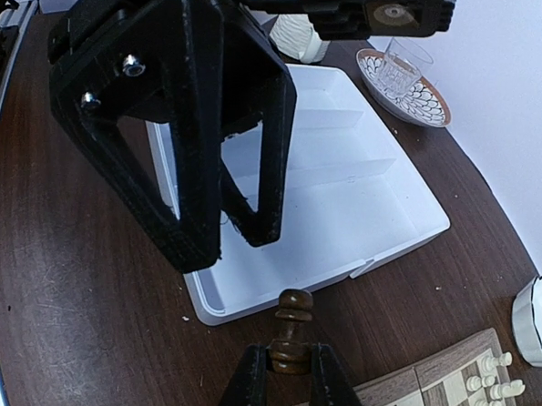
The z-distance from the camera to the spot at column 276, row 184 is 13.5cm.
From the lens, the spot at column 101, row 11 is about 7.2cm away.
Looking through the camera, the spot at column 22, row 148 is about 23.4cm away.
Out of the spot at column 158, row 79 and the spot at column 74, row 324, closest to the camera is the spot at column 158, row 79.
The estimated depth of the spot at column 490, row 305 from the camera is 31.9cm.
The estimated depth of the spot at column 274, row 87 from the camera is 13.5cm.
